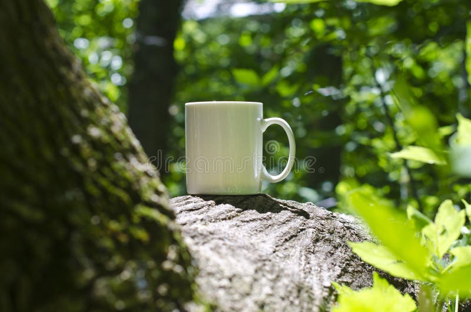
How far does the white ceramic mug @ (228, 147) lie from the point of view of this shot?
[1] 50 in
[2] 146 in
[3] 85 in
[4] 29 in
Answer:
[4] 29 in
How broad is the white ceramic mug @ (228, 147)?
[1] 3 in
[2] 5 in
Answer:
[2] 5 in
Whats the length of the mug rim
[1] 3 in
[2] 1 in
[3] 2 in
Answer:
[1] 3 in
